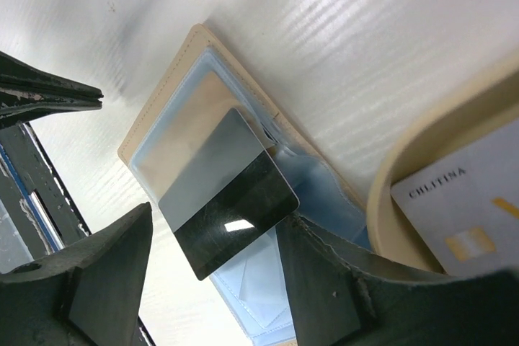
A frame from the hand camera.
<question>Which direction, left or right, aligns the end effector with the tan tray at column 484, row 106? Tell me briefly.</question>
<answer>From what I can see, right.</answer>
